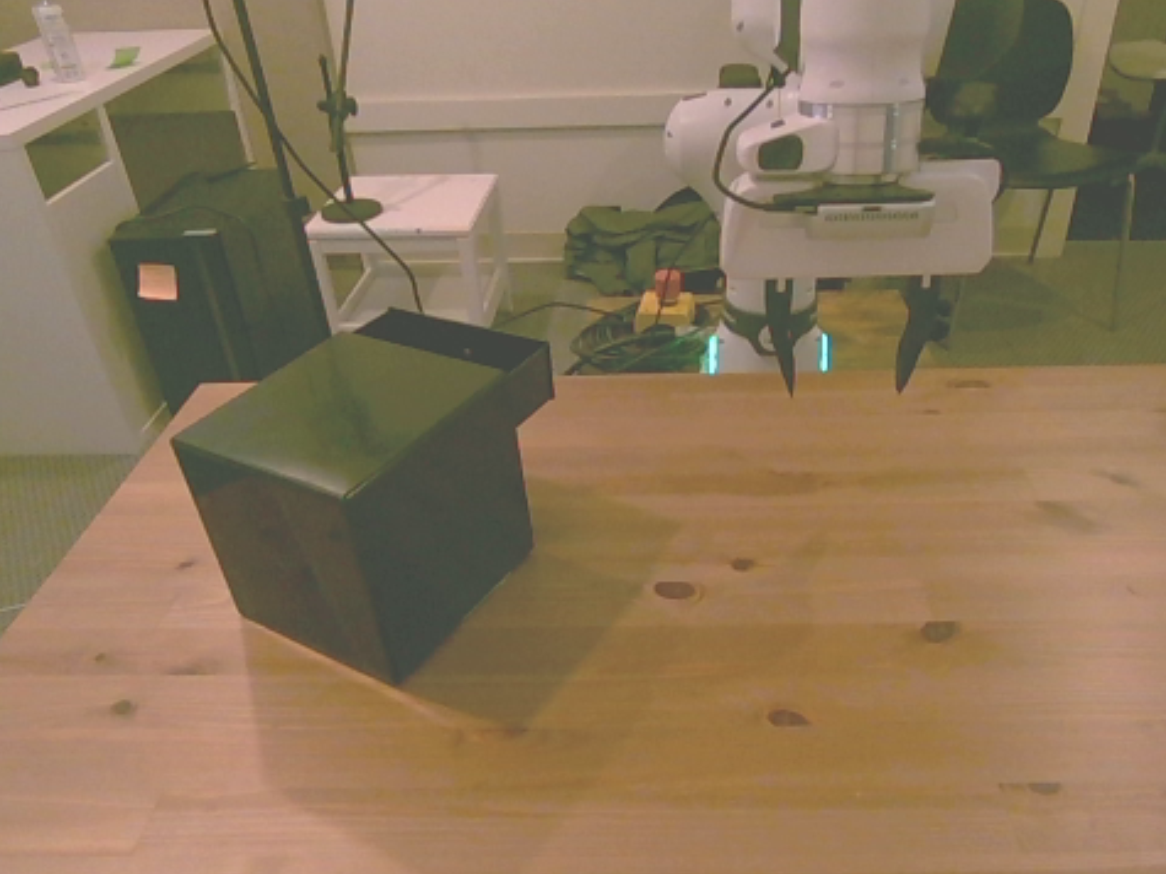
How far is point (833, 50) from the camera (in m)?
0.63
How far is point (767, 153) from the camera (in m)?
0.66
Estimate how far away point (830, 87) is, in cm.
63.7
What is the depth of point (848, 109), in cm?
64.3
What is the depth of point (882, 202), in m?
0.69
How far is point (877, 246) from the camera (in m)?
0.70
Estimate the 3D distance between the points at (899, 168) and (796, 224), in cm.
8.1
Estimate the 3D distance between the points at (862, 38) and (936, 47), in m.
0.11
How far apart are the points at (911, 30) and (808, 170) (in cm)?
10.6
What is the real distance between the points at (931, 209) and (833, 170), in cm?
8.4
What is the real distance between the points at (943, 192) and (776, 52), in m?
0.16
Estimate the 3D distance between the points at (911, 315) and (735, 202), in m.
0.16
